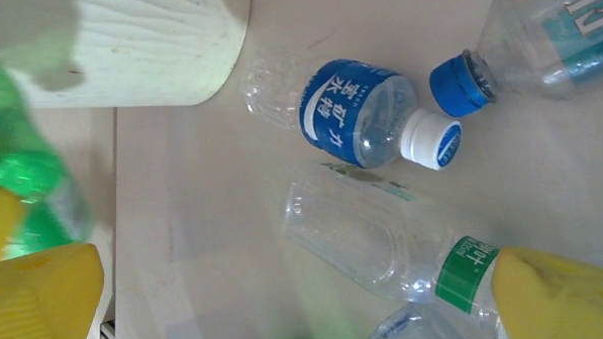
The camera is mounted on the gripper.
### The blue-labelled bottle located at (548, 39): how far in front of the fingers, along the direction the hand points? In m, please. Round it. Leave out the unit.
0.09

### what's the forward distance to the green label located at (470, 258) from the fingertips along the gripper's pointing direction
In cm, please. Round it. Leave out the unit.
8

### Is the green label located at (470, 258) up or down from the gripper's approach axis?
down

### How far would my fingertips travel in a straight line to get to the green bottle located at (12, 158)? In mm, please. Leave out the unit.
125

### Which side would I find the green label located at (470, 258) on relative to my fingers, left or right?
right

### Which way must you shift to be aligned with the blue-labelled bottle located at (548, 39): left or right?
right

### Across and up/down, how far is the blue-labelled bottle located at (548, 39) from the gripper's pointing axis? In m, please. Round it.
0.10 to the right; 0.03 up

